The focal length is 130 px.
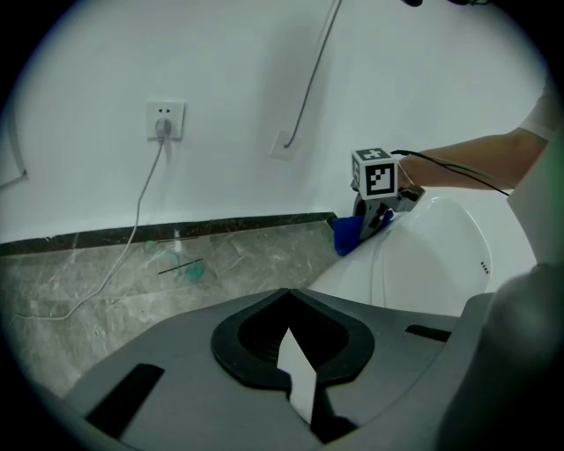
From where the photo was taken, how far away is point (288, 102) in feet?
0.977

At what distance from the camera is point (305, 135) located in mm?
402

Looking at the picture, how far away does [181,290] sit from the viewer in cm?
34.1

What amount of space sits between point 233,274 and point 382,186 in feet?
1.669

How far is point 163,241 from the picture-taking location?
40.1 centimetres

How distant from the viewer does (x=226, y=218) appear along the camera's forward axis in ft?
1.640

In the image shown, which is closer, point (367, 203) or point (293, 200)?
point (367, 203)

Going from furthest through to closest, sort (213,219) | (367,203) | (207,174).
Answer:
(213,219) → (207,174) → (367,203)

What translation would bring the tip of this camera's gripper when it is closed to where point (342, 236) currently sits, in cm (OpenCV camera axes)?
(12.8, -2.6, 19.1)

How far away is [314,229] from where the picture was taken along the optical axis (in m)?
0.858

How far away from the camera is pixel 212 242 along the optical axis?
0.502 m

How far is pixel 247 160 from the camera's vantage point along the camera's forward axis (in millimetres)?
381

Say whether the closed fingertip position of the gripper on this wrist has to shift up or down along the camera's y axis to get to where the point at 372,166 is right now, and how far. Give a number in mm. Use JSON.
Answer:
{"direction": "up", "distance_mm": 142}

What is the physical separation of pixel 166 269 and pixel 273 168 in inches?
20.40

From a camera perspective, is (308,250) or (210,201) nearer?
(210,201)

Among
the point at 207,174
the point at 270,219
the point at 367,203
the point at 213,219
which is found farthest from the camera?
the point at 270,219

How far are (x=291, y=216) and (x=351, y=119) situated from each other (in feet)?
1.764

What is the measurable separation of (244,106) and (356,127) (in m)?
0.479

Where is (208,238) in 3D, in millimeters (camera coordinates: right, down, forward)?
(-316, 54, 504)

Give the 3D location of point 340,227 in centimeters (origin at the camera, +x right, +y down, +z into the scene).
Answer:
(13.2, 0.6, 30.3)

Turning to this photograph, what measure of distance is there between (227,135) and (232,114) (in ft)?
0.178

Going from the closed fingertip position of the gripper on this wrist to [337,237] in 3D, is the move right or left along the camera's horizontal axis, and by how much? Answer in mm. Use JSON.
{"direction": "right", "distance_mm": 120}

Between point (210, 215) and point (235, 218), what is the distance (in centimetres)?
10.5

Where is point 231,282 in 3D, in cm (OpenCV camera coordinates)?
(-19.3, 20.6, 43.8)

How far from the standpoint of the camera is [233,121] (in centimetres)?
27.9

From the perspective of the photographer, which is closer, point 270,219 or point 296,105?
point 296,105

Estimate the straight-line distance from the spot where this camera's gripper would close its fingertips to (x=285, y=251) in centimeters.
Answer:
53.3
